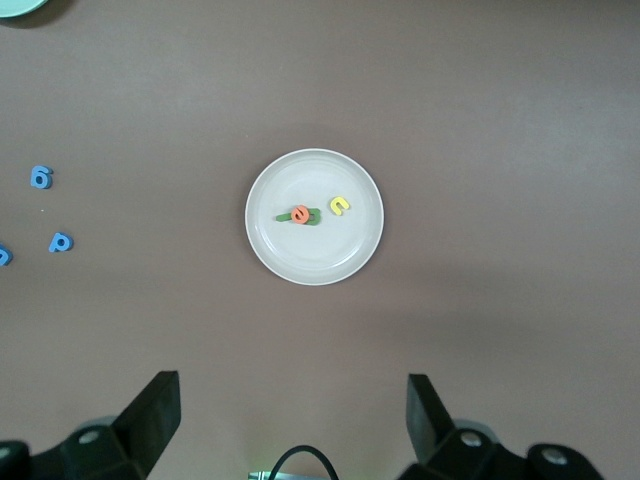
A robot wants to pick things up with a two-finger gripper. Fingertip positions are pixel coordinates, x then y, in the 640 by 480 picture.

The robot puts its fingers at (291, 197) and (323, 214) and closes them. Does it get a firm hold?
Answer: No

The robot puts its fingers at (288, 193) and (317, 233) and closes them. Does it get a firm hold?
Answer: Yes

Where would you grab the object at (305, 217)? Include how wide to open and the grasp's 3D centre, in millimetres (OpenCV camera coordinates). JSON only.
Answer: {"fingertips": [[286, 205], [316, 224]], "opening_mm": 53, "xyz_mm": [-31, -39, 575]}

